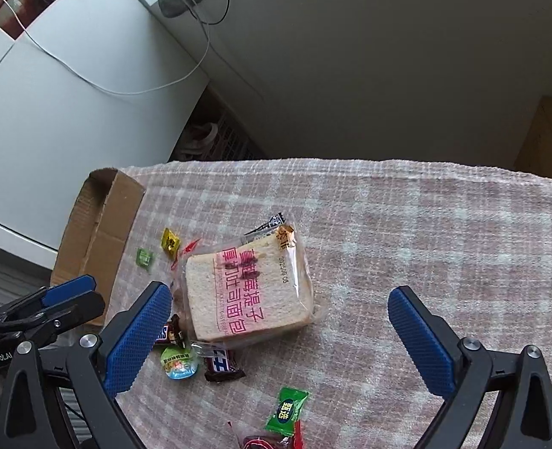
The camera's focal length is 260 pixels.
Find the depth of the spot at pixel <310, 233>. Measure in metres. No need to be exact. 0.24
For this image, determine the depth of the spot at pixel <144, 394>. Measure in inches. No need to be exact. 10
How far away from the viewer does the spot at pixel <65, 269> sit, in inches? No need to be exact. 16
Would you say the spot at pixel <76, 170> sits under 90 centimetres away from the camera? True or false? True.
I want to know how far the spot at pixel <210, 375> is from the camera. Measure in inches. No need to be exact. 9
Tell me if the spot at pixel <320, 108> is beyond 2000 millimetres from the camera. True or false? False.
